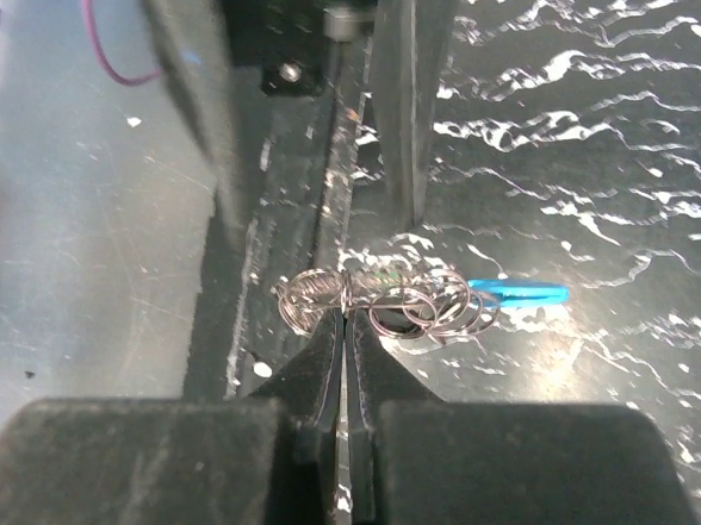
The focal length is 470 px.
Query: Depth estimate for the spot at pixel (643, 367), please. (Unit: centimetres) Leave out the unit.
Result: 36.5
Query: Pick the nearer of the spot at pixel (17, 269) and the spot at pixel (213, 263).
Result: spot at pixel (213, 263)
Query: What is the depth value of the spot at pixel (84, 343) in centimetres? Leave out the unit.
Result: 52.8
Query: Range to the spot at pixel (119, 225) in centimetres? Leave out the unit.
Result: 53.0
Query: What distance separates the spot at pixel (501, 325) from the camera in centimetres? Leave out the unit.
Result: 40.0
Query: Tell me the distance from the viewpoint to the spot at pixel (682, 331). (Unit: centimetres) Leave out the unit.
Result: 36.0
